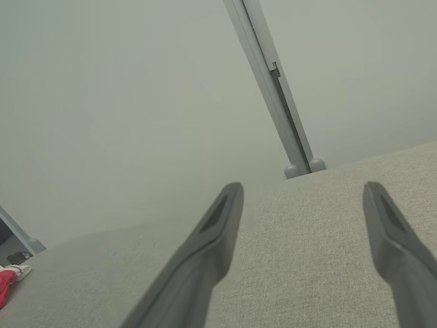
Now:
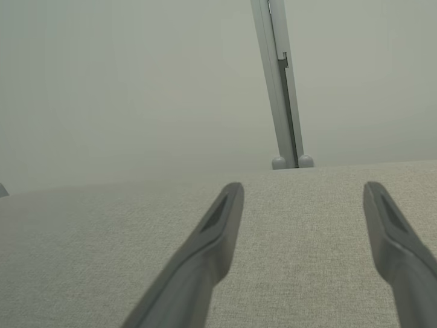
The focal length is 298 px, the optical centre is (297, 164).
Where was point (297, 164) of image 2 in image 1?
[309, 168]
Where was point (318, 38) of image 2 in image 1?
[304, 41]
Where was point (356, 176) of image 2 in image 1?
[363, 171]
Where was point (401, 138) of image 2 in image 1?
[408, 121]
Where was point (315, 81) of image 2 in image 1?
[310, 83]
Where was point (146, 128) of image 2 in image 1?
[159, 162]
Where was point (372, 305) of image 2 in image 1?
[392, 306]
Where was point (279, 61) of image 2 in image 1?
[270, 72]
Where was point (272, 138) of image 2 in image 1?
[280, 148]
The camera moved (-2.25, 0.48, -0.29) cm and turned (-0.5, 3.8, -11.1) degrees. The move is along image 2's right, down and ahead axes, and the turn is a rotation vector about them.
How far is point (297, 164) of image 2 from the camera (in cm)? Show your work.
In image 1: (309, 168)
Lens distortion: small
With the camera's turn undone = (309, 168) rotated by (0.5, -3.8, 11.1) degrees = (289, 166)
Disparity in x = 289 − 297 = -8 px, too small to triangulate
Estimated depth ≈ 83.4 cm
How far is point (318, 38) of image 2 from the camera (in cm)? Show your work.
In image 1: (304, 41)
Lens distortion: small
With the camera's turn undone = (304, 41) rotated by (0.5, -3.8, 11.1) degrees = (308, 40)
Disparity in x = 308 − 318 = -10 px
Pixels from centre = 308 − 297 = 11 px
Depth = (focal length × move right − pixels from centre × move ahead) / disparity = (298 × (-2.25) − 11 × (-0.29)) / (-10) = (-670.5 − (-3.19)) / (-10) = -667.31 / (-10) = 66.7 cm
